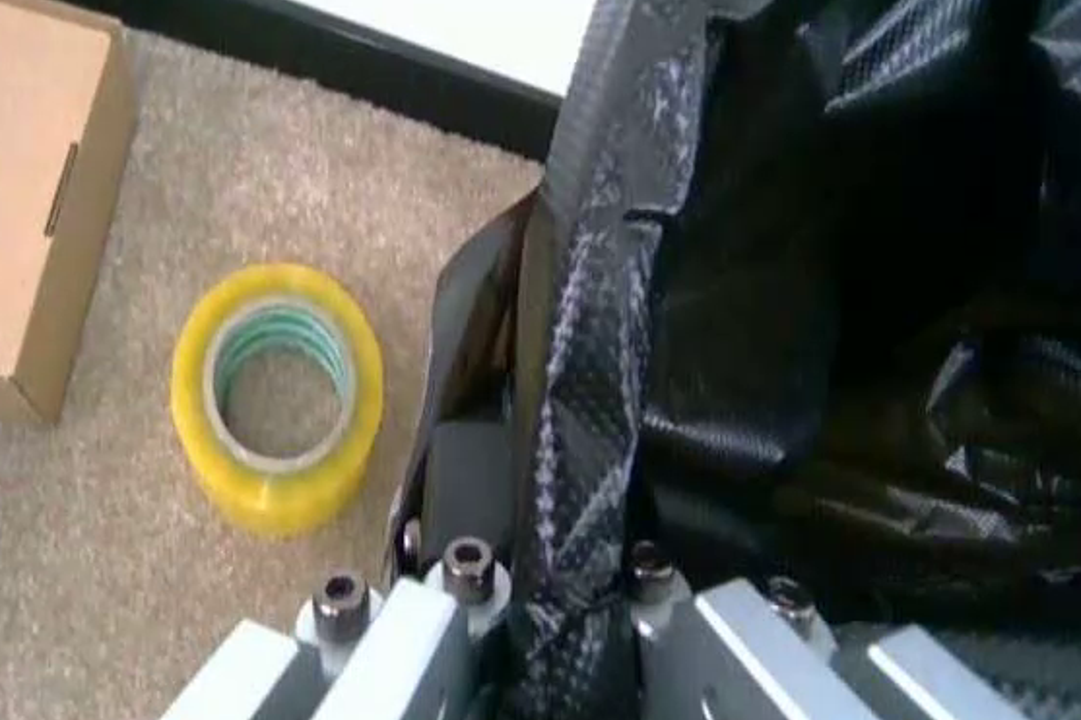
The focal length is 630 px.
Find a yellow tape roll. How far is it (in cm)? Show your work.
Position in the image: (270, 305)
Edge pixels: (171, 399), (381, 399)
Size in the image = 381 - 171 = 210 px
Physical size: about 12.0 cm
Depth = focal length * physical size / size in the image = 630 * 12.0 / 210 = 36.0 cm
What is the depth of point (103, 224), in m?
0.408
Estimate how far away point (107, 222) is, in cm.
41.3
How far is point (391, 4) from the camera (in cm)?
45.2
